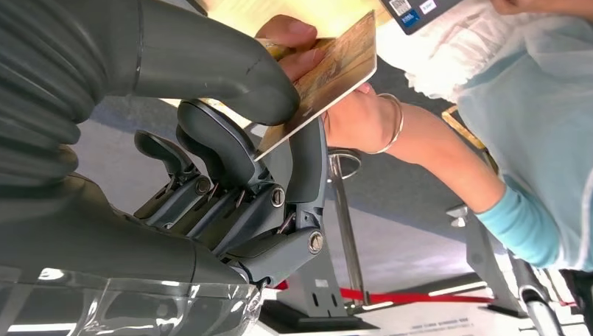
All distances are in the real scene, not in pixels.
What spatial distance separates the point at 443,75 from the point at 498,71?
10.5 centimetres

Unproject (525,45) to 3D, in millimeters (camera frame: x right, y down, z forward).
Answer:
(425, -227, 587)

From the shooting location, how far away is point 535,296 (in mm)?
1434

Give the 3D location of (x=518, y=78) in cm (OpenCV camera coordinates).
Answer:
(42.1, -16.9, 59.9)

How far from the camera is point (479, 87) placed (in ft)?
2.226

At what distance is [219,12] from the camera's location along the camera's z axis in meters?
0.367

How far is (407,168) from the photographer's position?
244.9 centimetres

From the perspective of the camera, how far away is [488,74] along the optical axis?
653 mm

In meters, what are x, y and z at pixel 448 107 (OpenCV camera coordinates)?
(0.897, -0.359, 1.876)

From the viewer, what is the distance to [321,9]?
38.6cm

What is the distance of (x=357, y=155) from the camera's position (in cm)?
216.0

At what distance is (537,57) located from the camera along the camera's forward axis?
0.566 m

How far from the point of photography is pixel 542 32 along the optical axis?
0.560m
